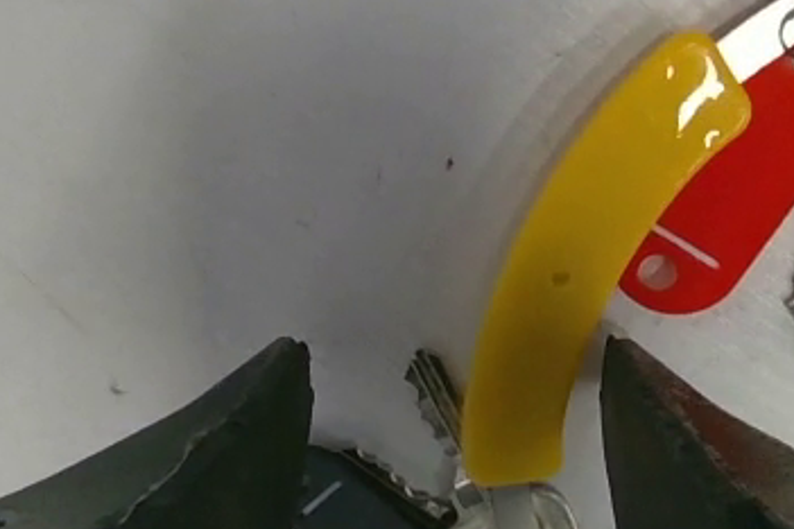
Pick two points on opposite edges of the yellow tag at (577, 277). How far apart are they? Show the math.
Physical size ≈ 8.1 cm
Edges: (471, 474), (707, 39)
Apparent size = √((707 - 471)² + (474 - 39)²) = 495 px
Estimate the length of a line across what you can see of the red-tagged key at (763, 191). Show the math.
Physical size ≈ 1.5 cm
Edges: (714, 160), (792, 210)
Apparent size = √((792 - 714)² + (210 - 160)²) = 93 px
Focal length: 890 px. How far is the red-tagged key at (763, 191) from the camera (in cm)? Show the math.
Distance = focal length × physical size / apparent size = 890 × 1.5 / 93 = 14.4 cm
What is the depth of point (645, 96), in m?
0.127
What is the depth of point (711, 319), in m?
0.148
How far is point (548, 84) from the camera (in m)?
0.136
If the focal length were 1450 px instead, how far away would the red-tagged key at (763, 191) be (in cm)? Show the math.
Distance = focal length × physical size / apparent size = 1450 × 1.5 / 93 = 23.4 cm
